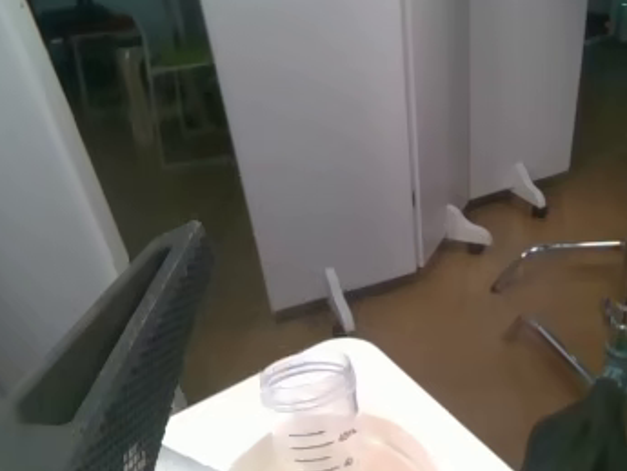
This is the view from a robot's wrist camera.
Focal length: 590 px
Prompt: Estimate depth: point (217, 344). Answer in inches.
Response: Roughly 59.5 in.

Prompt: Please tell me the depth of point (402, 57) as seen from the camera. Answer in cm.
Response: The camera is 126.6 cm from point (402, 57).

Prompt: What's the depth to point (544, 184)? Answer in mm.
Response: It's roughly 1911 mm from the lens.

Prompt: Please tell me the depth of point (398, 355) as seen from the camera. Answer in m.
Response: Estimated at 1.331 m.

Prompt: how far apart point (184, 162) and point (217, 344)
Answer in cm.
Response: About 126.4 cm, straight-line.

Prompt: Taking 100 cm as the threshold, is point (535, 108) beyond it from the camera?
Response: yes

